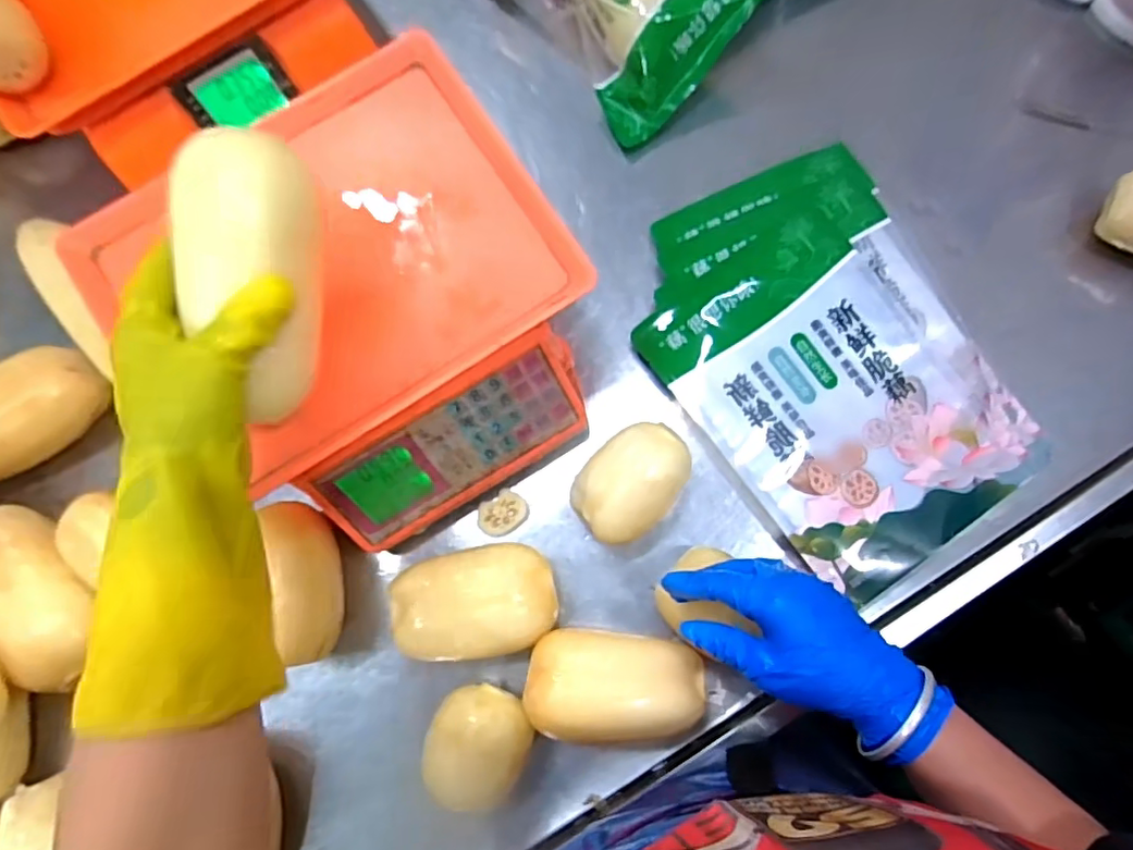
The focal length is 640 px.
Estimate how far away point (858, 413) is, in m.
0.530
